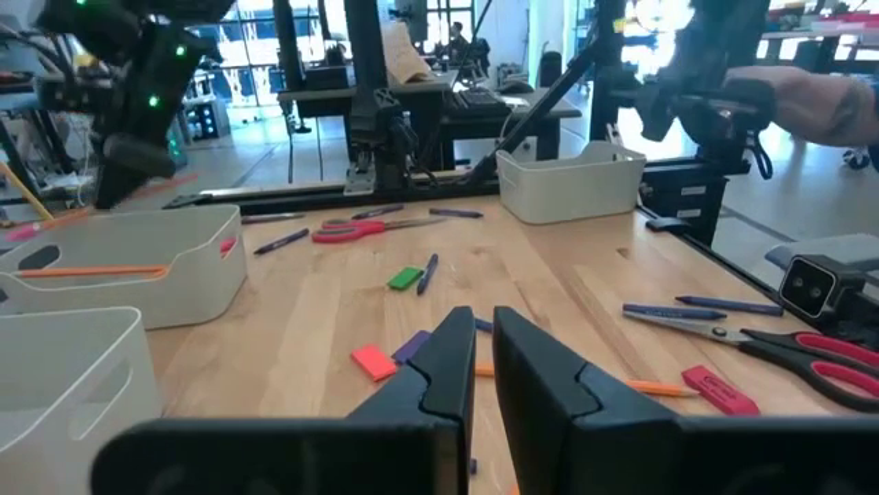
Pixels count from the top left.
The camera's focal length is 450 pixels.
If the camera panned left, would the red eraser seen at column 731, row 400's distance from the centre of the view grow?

yes

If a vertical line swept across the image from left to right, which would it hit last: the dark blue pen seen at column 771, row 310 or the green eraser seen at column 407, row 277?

the dark blue pen

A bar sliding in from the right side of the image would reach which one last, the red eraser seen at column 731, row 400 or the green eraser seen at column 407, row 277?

the green eraser

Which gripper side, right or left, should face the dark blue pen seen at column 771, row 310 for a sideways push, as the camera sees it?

right

